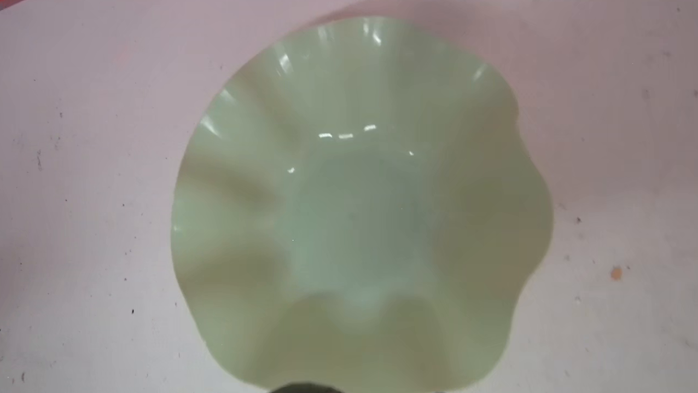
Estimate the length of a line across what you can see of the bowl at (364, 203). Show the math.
Real span ≈ 22.7 cm
Edge pixels: (180, 168), (544, 253)
Span in pixels = √((544 - 180)² + (253 - 168)²) = 374 px
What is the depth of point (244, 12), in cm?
35.0
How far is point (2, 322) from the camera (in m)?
0.366
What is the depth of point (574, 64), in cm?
25.3
